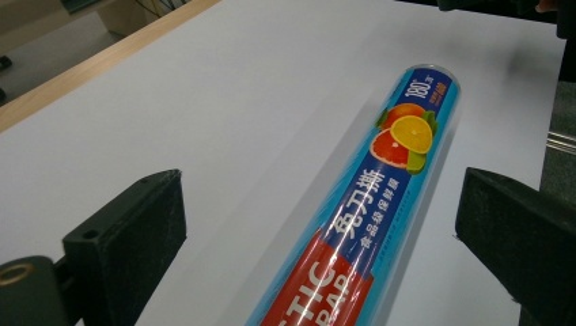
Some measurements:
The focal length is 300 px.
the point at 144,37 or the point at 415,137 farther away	The point at 144,37.
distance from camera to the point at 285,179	26 centimeters.
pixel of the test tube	No test tube in this image.
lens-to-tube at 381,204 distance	17 centimeters.
